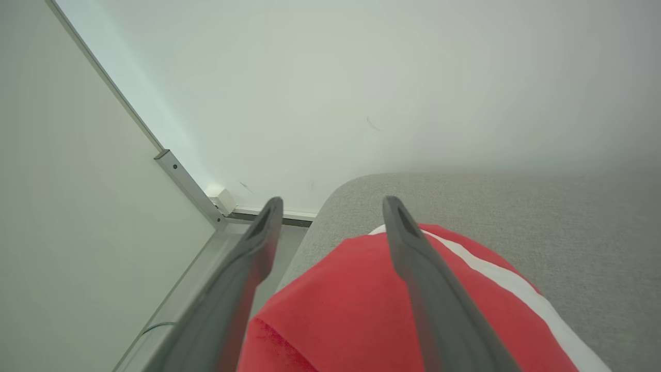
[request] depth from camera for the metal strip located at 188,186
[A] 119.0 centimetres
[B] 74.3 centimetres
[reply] B
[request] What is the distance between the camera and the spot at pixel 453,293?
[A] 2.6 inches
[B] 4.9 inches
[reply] A
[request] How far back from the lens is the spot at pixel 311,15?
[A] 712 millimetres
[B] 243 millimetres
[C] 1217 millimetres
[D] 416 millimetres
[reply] D
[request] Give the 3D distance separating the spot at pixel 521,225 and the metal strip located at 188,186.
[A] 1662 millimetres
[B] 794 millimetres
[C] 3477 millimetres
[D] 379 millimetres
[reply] B
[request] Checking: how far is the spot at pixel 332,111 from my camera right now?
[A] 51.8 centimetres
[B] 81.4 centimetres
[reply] A
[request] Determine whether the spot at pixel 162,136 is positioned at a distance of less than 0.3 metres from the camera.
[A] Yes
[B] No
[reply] B
